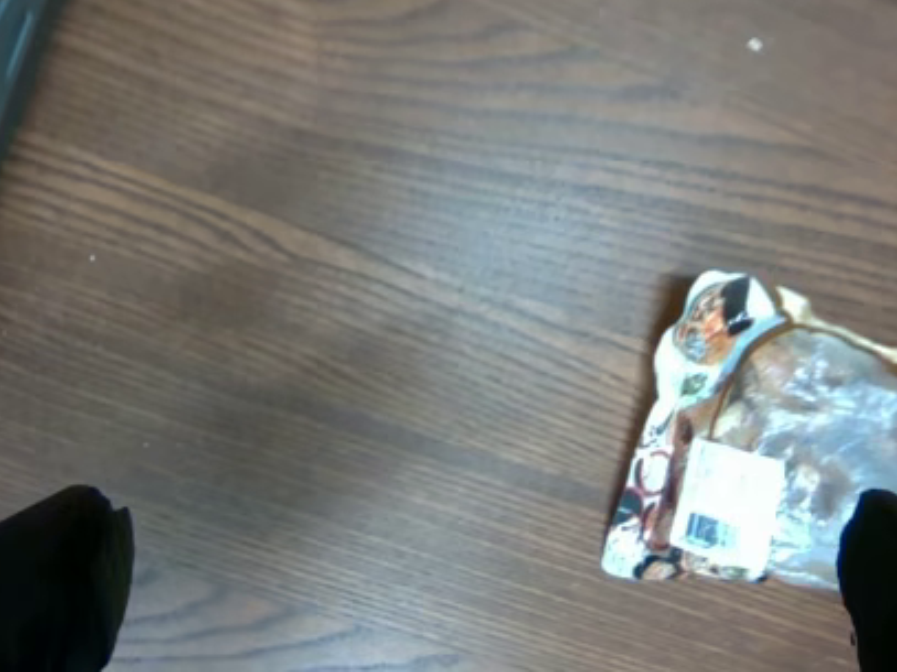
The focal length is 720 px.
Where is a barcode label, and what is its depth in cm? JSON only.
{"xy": [730, 494], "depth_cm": 31.6}
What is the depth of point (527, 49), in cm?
33.1
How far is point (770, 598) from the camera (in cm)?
35.0
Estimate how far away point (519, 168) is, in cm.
33.1
